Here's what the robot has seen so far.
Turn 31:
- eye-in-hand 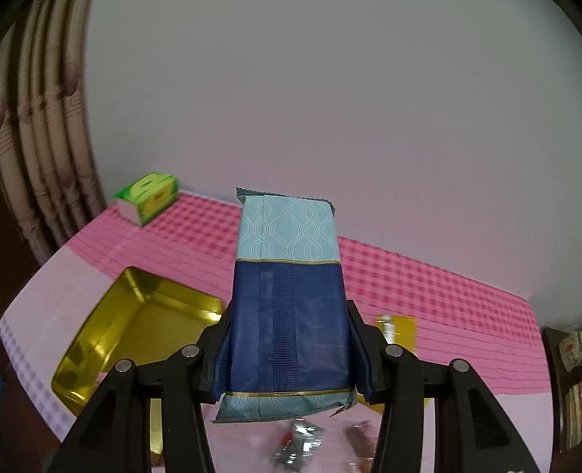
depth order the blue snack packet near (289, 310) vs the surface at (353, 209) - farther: the surface at (353, 209)
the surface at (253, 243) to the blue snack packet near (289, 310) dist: 3.8 centimetres
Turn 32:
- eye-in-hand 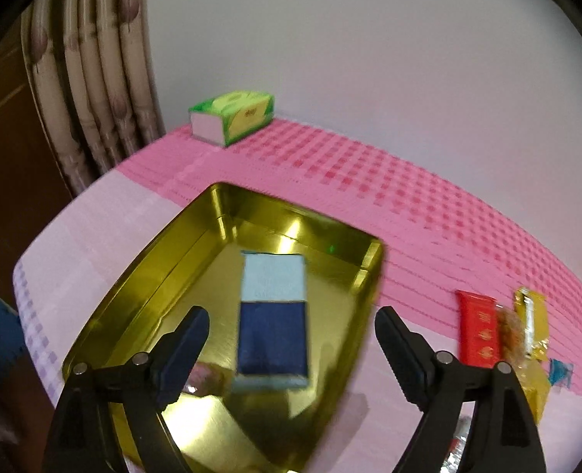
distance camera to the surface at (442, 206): 30.5 centimetres
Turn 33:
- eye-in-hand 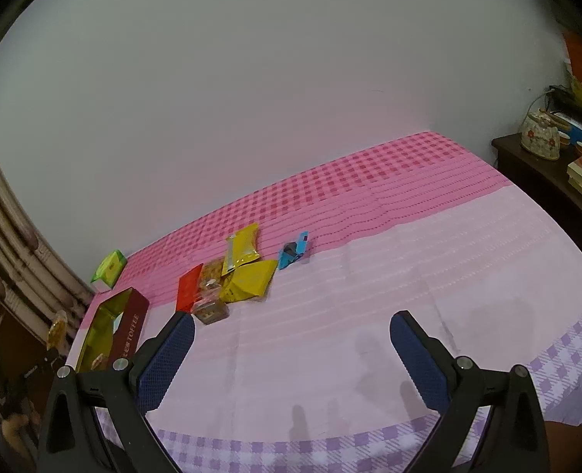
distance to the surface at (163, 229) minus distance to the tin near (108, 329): 24.0 centimetres
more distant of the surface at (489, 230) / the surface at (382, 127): the surface at (382, 127)
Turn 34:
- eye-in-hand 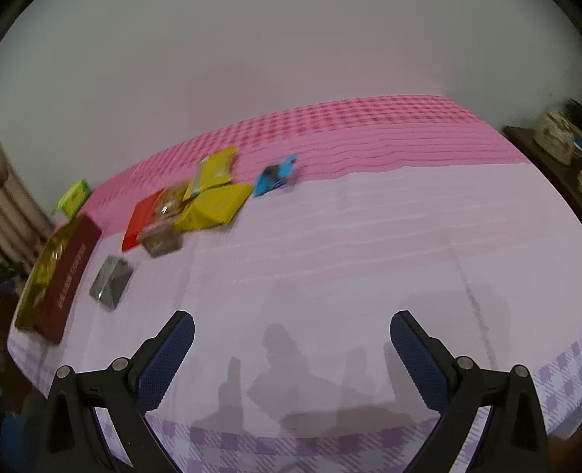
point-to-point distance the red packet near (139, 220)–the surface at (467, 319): 38.7 centimetres
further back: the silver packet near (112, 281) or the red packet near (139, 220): the red packet
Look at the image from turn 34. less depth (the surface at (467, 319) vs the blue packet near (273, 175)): the surface at (467, 319)
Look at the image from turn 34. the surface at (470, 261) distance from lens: 15.2 centimetres
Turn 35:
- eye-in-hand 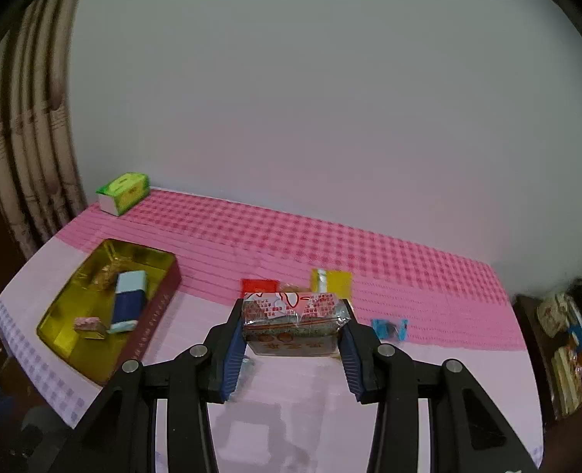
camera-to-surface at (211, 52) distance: 38.6 centimetres
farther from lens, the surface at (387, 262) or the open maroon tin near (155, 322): the surface at (387, 262)
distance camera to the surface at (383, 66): 34.7 centimetres
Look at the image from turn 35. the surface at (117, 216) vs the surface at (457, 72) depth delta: 18.6 centimetres
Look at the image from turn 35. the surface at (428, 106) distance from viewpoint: 36.6 centimetres
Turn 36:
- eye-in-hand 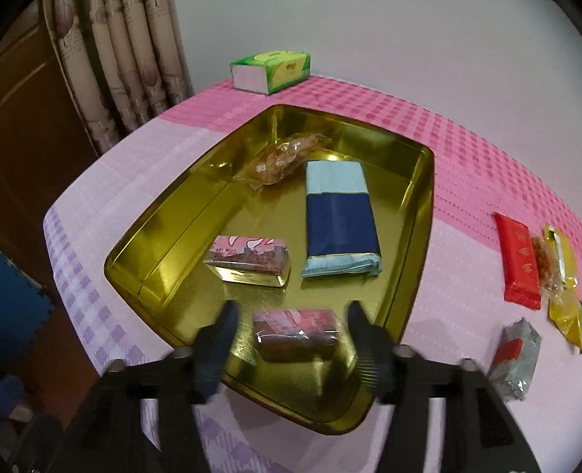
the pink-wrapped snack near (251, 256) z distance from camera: 14.3 centimetres
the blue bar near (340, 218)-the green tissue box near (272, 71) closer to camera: the blue bar
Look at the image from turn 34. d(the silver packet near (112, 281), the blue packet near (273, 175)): 22.4 centimetres
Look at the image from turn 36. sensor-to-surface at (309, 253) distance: 16.7 centimetres
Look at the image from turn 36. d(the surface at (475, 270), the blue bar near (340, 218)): 13.9 centimetres
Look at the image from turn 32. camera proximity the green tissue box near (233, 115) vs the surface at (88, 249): the surface at (88, 249)
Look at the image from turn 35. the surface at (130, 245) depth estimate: 35.2 centimetres
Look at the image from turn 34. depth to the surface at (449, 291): 14.3 centimetres
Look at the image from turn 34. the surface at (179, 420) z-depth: 12.1 centimetres
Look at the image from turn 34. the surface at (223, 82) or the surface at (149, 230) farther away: the surface at (223, 82)
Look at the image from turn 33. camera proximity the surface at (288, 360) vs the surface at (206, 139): the surface at (288, 360)
